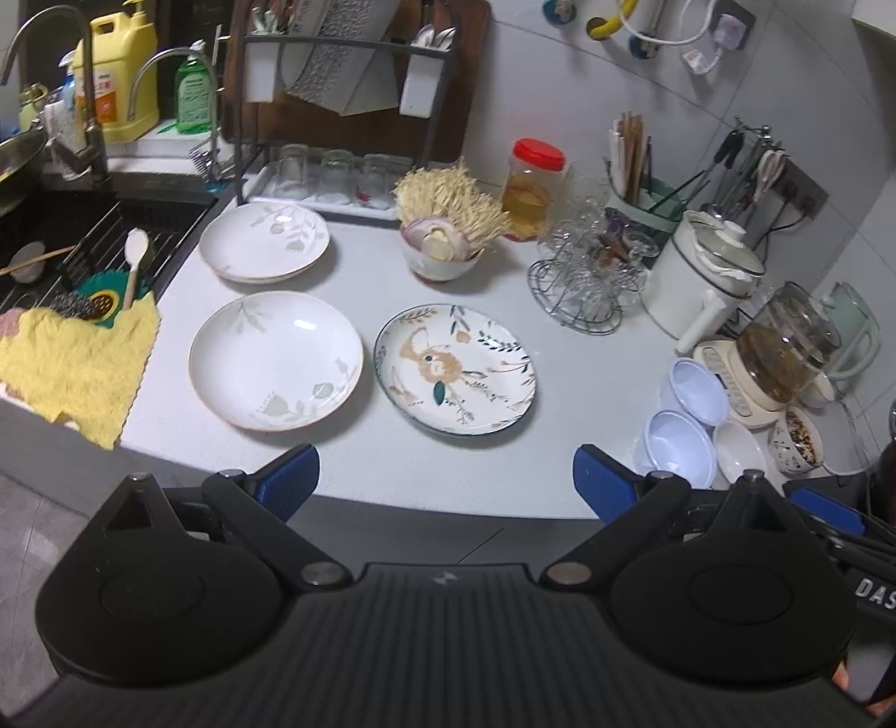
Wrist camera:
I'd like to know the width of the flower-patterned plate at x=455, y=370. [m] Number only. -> 0.185
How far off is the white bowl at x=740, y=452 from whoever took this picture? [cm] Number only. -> 49.7
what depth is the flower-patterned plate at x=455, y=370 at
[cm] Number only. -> 48.9
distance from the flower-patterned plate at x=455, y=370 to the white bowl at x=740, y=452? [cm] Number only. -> 44.4
